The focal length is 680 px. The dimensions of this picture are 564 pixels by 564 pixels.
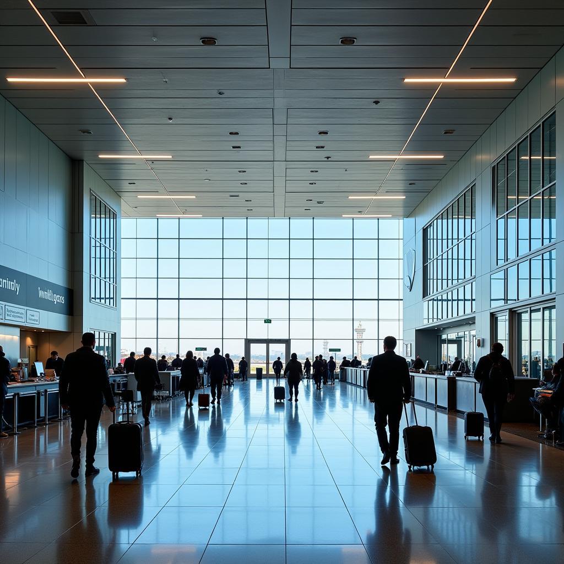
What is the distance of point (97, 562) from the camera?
15.4 ft

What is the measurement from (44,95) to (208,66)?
15.5ft

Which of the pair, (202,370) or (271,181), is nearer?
(271,181)

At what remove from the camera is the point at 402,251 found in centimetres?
3656

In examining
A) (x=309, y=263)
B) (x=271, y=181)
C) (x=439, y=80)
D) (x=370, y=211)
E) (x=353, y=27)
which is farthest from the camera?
(x=309, y=263)

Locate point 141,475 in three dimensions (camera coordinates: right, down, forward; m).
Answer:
(-1.67, 2.30, 8.05)

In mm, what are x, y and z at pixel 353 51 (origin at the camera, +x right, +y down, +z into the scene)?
(1481, -4786, 14070)

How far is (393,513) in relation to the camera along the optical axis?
612 centimetres

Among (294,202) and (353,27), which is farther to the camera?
(294,202)

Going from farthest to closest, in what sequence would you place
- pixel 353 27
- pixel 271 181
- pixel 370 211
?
1. pixel 370 211
2. pixel 271 181
3. pixel 353 27

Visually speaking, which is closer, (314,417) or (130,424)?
(130,424)

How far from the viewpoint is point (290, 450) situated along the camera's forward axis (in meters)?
10.2

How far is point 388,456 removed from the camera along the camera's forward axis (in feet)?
29.0

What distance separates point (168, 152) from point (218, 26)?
31.7 ft

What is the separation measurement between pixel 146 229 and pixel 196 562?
36.6 m

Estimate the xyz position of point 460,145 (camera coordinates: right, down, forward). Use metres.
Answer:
(5.66, -4.33, 21.53)

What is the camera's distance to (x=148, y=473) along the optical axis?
322 inches

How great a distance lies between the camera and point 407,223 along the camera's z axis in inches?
1336

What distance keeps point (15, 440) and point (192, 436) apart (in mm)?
3103

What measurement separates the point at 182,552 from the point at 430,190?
978 inches

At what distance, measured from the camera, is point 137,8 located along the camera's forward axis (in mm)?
12117

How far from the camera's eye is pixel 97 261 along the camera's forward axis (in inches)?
1000

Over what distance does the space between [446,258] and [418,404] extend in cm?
719
